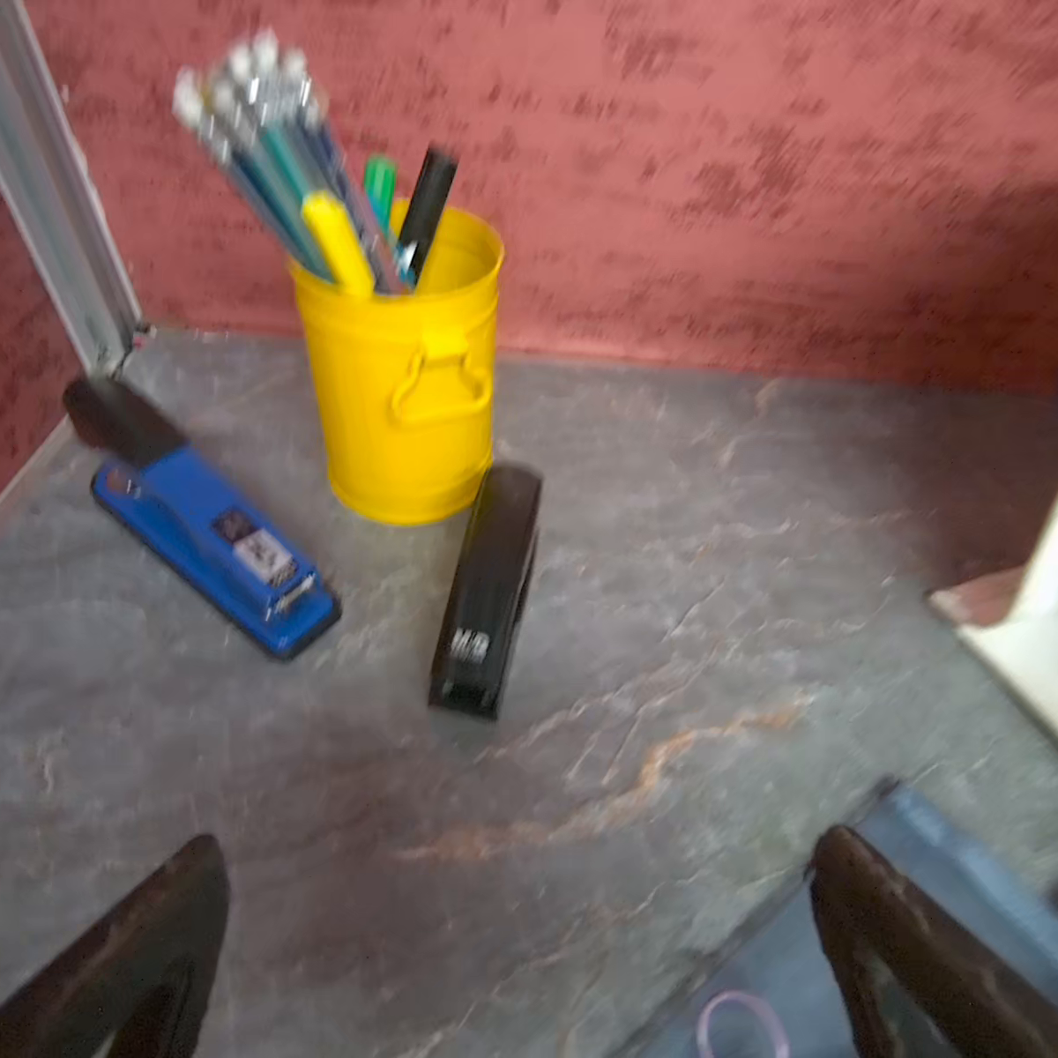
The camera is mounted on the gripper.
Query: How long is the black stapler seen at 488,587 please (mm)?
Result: Approximately 104 mm.
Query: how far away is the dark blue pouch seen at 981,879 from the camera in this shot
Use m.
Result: Approximately 0.215 m.
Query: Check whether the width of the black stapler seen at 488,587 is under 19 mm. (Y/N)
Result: N.
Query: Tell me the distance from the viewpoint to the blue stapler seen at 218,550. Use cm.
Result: Approximately 23.6 cm.
